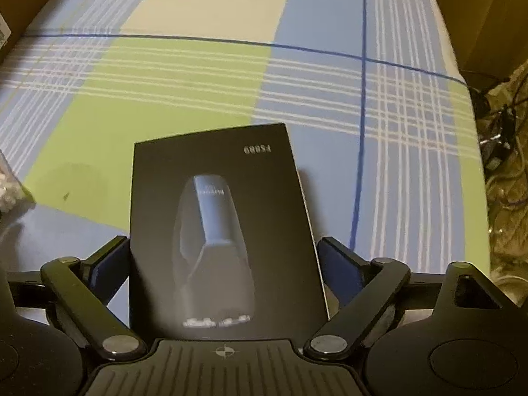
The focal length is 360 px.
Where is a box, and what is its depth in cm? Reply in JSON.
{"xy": [223, 247], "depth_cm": 12.4}
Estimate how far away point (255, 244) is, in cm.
12.7
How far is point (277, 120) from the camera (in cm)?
23.3
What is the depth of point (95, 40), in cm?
30.8
